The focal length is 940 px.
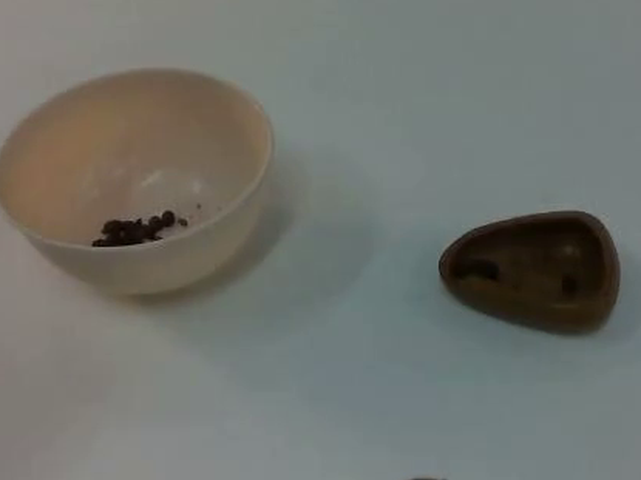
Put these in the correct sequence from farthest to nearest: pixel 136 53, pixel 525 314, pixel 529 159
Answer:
pixel 136 53 > pixel 529 159 > pixel 525 314

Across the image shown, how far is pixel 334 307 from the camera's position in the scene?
51.0 centimetres

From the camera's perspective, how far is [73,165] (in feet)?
1.827

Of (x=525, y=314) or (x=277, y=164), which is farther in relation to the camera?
(x=277, y=164)

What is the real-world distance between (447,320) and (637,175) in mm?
162

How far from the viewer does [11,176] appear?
1.689 ft

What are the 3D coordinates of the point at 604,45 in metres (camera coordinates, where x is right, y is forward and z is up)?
(0.198, 0.655, 0.136)

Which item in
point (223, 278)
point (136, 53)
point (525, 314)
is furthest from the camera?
point (136, 53)

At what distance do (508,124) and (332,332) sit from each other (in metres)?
0.200

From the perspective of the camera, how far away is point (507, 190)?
1.844ft

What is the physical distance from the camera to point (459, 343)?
48.4cm

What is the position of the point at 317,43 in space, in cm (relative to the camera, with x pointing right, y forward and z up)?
(-0.2, 68.5, 14.0)

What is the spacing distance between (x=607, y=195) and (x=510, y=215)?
6.0 cm

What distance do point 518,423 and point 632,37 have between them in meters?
0.338

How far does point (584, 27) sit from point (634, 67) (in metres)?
0.056

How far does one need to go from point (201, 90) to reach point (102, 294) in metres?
0.129

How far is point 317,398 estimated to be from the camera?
469mm

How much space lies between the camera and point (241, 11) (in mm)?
721

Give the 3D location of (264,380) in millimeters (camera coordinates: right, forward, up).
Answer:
(-28, 480, -72)

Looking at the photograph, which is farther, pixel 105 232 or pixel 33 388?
pixel 105 232

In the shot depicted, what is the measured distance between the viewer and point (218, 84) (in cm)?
54.6

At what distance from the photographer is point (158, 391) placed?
1.580ft

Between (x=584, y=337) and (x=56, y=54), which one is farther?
(x=56, y=54)
